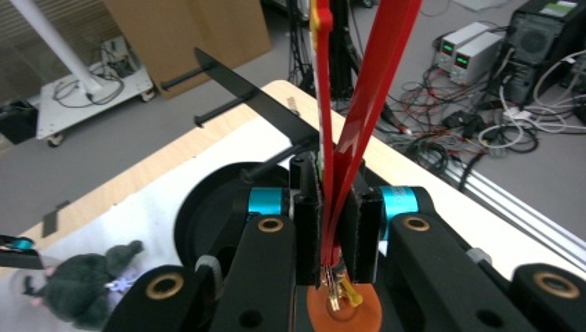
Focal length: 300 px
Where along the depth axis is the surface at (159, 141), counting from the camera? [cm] ~148.9 cm
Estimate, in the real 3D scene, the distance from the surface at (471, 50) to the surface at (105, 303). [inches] ~58.7 in
